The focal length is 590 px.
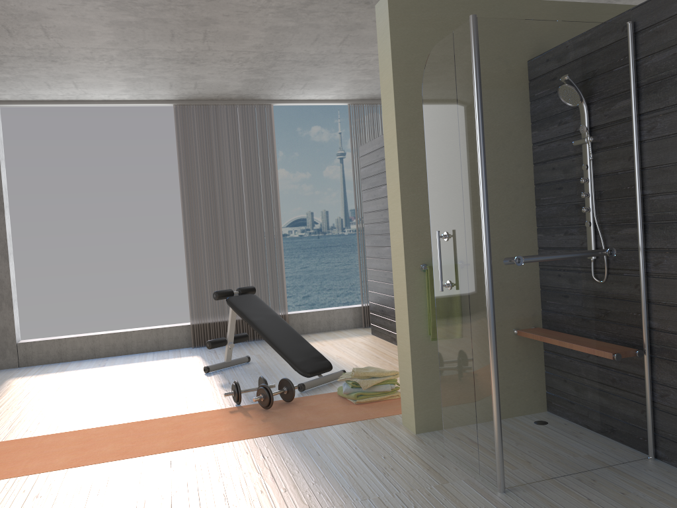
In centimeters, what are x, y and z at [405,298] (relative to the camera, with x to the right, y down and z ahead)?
(39, 26, 337)

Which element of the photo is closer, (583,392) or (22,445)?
(583,392)

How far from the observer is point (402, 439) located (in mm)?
3307

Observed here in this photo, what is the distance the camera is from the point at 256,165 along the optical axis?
22.2 ft

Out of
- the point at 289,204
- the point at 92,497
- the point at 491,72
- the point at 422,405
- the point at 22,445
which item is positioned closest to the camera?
the point at 491,72

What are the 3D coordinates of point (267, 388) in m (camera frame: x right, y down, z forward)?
(-0.49, 0.92, 4.01)

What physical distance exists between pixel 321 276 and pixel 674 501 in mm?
34865

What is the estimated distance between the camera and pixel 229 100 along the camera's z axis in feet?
21.8

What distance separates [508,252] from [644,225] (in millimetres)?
750

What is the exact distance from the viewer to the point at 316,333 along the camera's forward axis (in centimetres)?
707

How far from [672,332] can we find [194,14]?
352 cm

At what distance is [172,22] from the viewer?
4.18m

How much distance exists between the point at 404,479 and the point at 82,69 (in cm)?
440

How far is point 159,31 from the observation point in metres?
4.34

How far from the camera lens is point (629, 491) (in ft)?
8.23

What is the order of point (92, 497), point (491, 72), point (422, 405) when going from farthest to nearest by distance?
point (422, 405) > point (92, 497) > point (491, 72)

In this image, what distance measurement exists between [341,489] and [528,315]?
1.17 meters

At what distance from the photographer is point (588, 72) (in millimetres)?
2666

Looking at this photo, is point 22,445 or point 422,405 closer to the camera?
point 422,405

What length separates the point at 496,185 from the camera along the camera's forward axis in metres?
2.54

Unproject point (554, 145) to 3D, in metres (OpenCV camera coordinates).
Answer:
(0.96, -0.48, 2.62)

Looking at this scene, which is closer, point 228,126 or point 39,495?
point 39,495

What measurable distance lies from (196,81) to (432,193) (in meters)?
3.63
